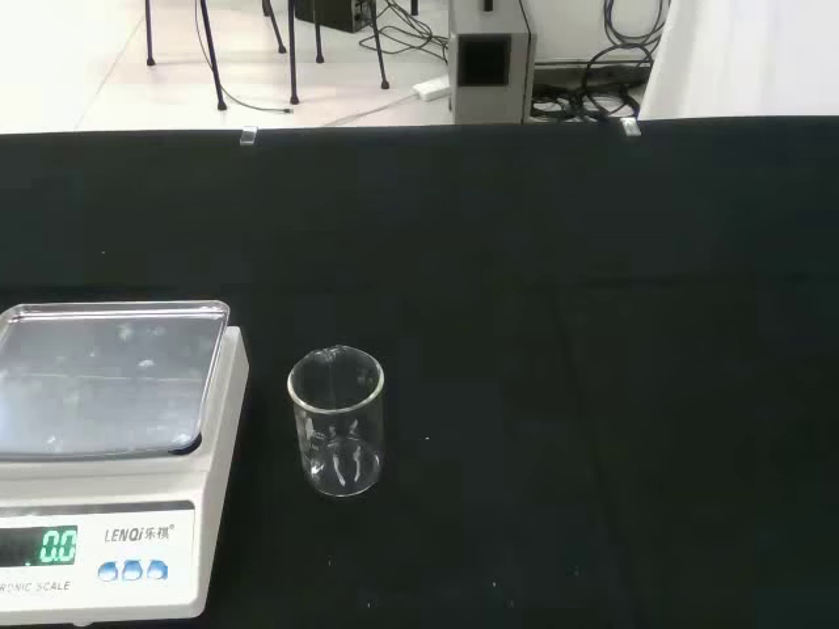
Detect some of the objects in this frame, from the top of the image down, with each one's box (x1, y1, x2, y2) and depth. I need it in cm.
- black cable: [359, 0, 448, 63]; 295.7 cm
- gray computer tower: [448, 0, 536, 124]; 212.0 cm
- white power strip: [413, 75, 450, 102]; 257.7 cm
- white electronic scale: [0, 301, 249, 625]; 56.9 cm
- clear glass beaker: [287, 346, 384, 497]; 60.8 cm

